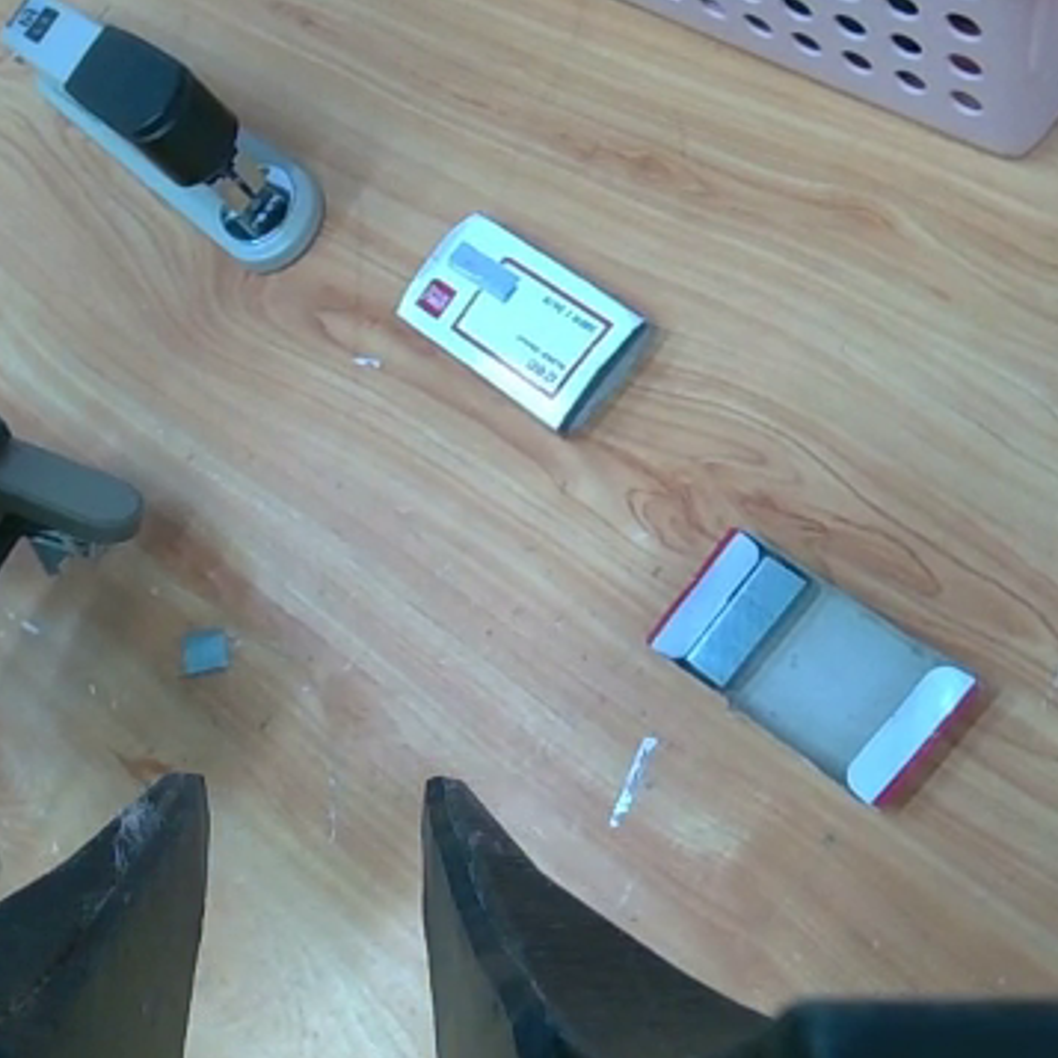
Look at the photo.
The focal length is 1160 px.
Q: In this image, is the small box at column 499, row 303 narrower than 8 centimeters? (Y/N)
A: Y
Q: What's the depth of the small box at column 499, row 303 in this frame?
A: It's roughly 13.2 inches from the lens.
